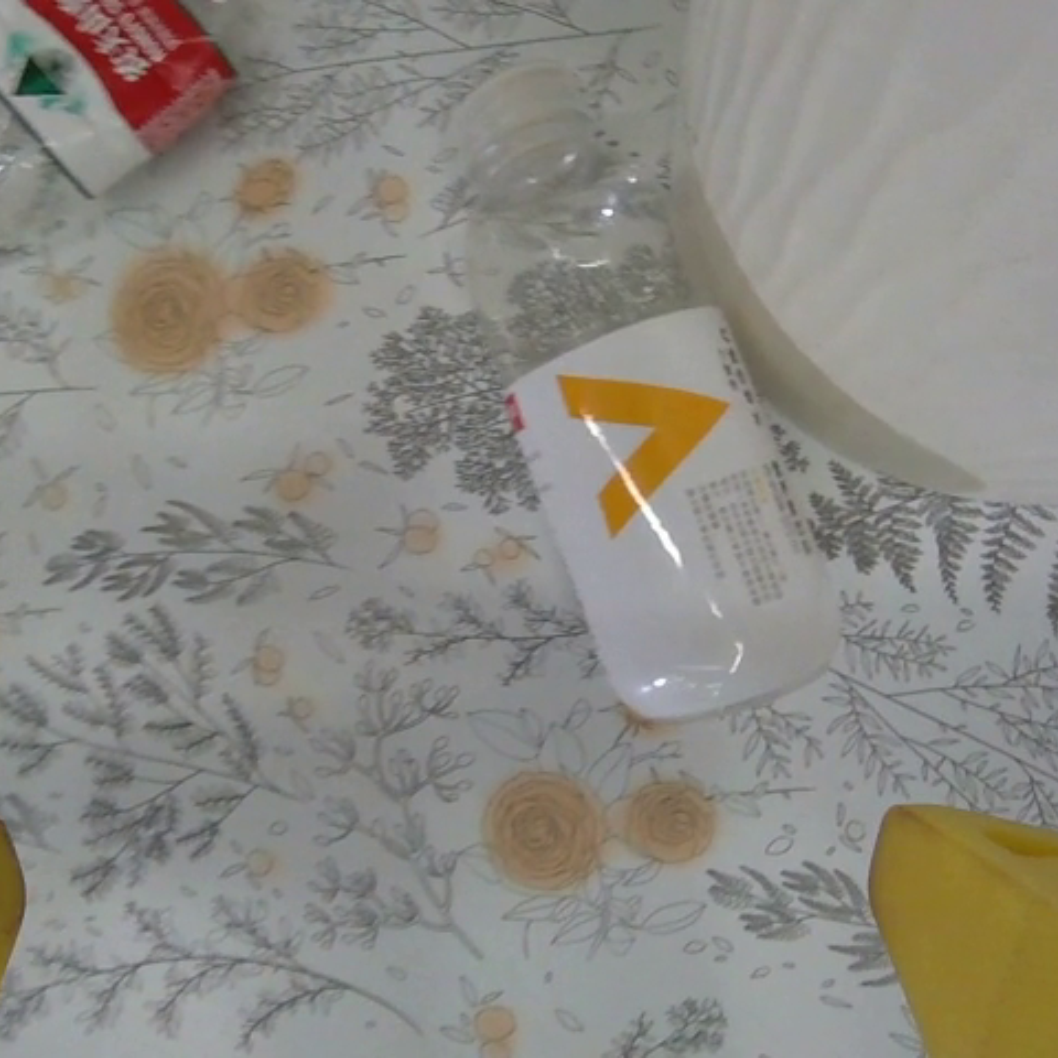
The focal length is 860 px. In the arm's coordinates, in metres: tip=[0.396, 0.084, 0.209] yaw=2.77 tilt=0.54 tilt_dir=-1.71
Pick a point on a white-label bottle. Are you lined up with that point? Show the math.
White-label bottle: pixel (660, 508)
Where the gripper would land: (522, 687)
Gap right in the image ≈ 0.038 m
Gap up in the image ≈ 0.050 m
Image right, in the arm's axes = (cos(yaw), sin(yaw)) = (cos(2.77), sin(2.77)) = (-0.932, 0.363)
Image up, in the arm's axes = (-sin(yaw), cos(yaw)) = (-0.363, -0.932)
Move = gap right × image right + gap up × image up = 0.038 × (-0.932, 0.363) + 0.050 × (-0.363, -0.932) = (-0.054, -0.033) m
Target = tip + move = (0.396, 0.084) + (-0.054, -0.033) = (0.342, 0.051) m
Length of the move = √((-0.054)² + (-0.033)²) = 0.063 m
Lined up (within 0.02 m)? 0.063 ≥ 0.02, so no
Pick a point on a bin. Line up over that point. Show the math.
Bin: pixel (915, 223)
Where the gripper would land: (522, 687)
Gap right in the image ≈ 0.069 m
Gap up in the image ≈ 0.084 m
Image right, in the arm's axes = (cos(yaw), sin(yaw)) = (cos(2.77), sin(2.77)) = (-0.932, 0.363)
Image up, in the arm's axes = (-sin(yaw), cos(yaw)) = (-0.363, -0.932)
Move = gap right × image right + gap up × image up = 0.069 × (-0.932, 0.363) + 0.084 × (-0.363, -0.932) = (-0.095, -0.053) m
Target = tip + move = (0.396, 0.084) + (-0.095, -0.053) = (0.301, 0.031) m
Length of the move = √((-0.095)² + (-0.053)²) = 0.109 m
Lined up already (within 0.02 m)? 0.109 ≥ 0.02, so no
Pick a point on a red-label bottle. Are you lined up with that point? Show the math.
Red-label bottle: pixel (56, 67)
Where the gripper would land: (522, 687)
Gap right in the image ≈ -0.142 m
Gap up in the image ≈ 0.203 m
Image right, in the arm's axes = (cos(yaw), sin(yaw)) = (cos(2.77), sin(2.77)) = (-0.932, 0.363)
Image up, in the arm's axes = (-sin(yaw), cos(yaw)) = (-0.363, -0.932)
Move = gap right × image right + gap up × image up = -0.142 × (-0.932, 0.363) + 0.203 × (-0.363, -0.932) = (0.059, -0.241) m
Target = tip + move = (0.396, 0.084) + (0.059, -0.241) = (0.455, -0.157) m
Length of the move = √(0.059² + (-0.241)²) = 0.248 m
Lined up (within 0.02 m)? 0.248 ≥ 0.02, so no
